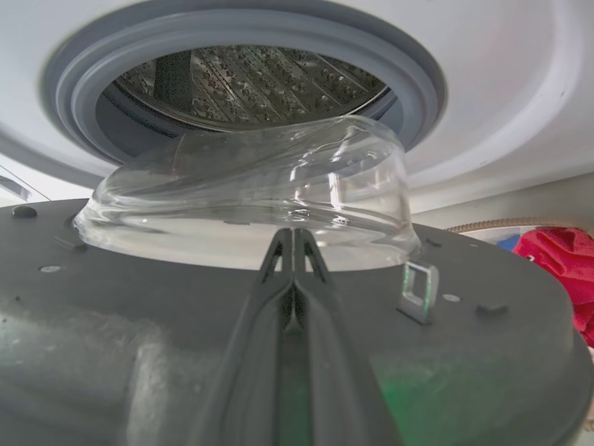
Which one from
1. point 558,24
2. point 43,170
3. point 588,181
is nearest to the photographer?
point 558,24

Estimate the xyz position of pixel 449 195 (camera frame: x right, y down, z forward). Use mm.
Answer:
(229, -42, 464)

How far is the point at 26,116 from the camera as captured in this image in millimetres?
222

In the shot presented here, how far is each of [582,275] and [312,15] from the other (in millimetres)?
430

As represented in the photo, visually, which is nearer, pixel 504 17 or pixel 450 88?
pixel 504 17

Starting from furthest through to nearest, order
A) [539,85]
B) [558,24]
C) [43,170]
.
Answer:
1. [43,170]
2. [539,85]
3. [558,24]

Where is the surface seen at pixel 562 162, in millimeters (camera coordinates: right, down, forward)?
(304, -69, 348)

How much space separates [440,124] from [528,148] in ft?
0.328

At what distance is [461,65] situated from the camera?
0.642 ft

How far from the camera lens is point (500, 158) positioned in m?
0.318

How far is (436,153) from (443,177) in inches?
2.84

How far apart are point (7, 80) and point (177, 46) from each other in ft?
0.383

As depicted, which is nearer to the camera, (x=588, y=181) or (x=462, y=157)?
(x=462, y=157)

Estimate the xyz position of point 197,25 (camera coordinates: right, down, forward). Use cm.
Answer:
(-5.3, -10.5, 15.8)

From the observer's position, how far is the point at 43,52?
165mm

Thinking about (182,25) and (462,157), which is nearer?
(182,25)

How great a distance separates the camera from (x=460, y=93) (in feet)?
0.741

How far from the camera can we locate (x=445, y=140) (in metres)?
0.305

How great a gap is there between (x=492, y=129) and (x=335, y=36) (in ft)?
0.620

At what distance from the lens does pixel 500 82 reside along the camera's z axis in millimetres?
209

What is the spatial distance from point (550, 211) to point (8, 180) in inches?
29.20

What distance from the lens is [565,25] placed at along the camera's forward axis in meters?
0.147

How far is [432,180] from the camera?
40.9 cm
